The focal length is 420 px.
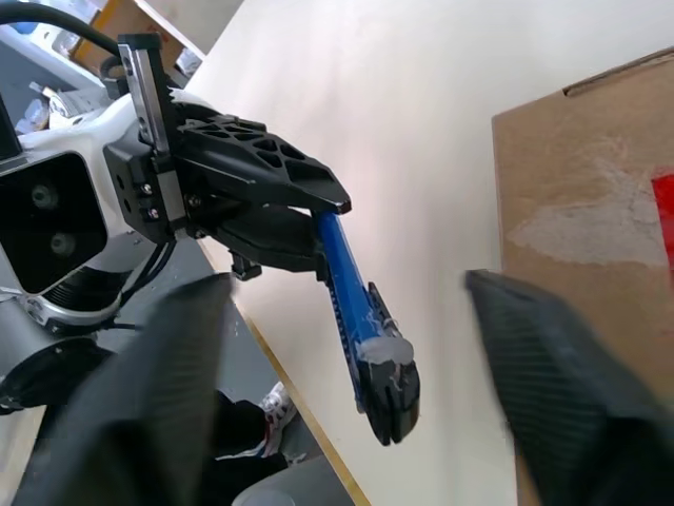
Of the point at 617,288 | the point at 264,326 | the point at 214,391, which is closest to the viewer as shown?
the point at 214,391

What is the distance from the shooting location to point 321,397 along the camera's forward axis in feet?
0.77

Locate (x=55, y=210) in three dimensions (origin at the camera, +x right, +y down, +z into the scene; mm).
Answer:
(-94, -15, 141)

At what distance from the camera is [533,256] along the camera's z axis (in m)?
0.14

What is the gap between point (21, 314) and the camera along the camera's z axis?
0.927 ft

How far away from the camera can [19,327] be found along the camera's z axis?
10.97 inches

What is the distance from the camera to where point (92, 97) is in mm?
198

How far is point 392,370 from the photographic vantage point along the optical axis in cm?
8.3

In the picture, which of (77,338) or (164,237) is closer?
(164,237)

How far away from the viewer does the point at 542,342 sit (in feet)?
0.23

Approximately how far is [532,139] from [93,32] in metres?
0.19

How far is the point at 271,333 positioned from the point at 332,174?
17.7 centimetres

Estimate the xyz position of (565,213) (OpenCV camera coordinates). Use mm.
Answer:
(82, -14, 140)

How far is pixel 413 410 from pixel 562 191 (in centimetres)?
10.4

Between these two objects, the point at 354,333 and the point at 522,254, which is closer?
the point at 354,333

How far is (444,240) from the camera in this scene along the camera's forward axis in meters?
0.22

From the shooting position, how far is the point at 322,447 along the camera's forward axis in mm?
215

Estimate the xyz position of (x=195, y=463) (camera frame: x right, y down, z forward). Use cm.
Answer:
(-2.3, 3.7, 7.3)

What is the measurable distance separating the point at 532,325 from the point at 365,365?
3.3cm

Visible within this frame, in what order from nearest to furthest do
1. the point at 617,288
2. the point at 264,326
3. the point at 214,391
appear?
the point at 214,391 < the point at 617,288 < the point at 264,326

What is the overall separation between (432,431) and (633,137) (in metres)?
0.14

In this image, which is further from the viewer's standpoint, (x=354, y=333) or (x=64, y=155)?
(x=64, y=155)
